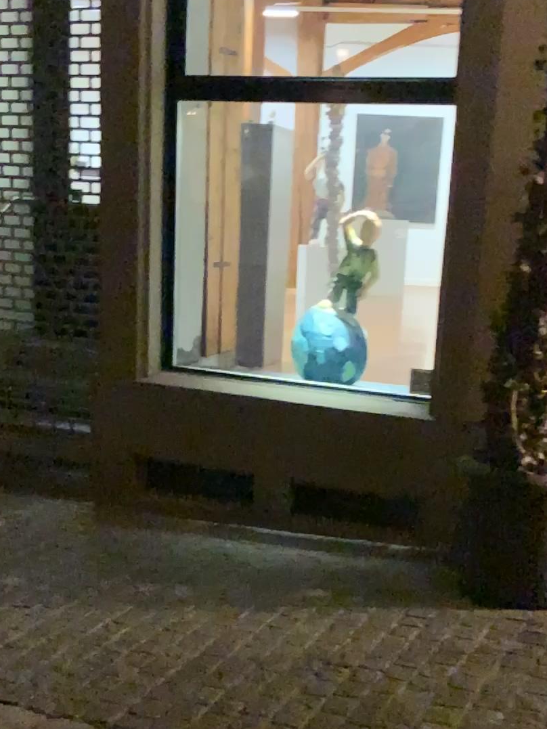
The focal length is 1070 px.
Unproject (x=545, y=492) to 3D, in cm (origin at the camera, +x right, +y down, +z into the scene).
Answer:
(99, 46, 386)

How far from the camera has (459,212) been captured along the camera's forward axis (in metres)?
4.62

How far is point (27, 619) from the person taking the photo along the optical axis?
386 cm

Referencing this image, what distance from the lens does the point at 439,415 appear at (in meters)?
4.73

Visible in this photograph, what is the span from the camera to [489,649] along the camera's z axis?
3.52 metres

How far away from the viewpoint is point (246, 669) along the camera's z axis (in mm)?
3426

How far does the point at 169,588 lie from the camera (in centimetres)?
415

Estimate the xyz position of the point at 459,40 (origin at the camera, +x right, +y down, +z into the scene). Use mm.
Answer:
(764, -1325, 4508)

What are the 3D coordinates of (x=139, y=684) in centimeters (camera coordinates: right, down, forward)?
(-42, 101, 334)

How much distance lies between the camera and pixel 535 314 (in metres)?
3.95

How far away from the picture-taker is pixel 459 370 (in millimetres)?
4654

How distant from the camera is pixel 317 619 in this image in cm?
380
